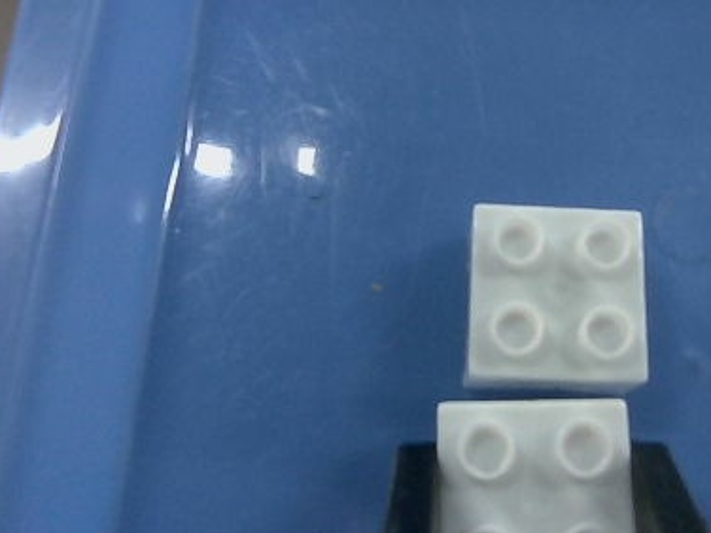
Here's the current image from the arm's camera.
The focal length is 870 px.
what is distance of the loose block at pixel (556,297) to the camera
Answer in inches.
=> I'd say 6.1 inches.
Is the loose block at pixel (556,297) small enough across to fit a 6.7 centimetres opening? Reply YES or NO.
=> YES
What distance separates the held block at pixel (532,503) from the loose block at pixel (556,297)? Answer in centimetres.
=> roughly 3.5 centimetres
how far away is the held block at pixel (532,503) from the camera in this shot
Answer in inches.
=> That's 5.4 inches.
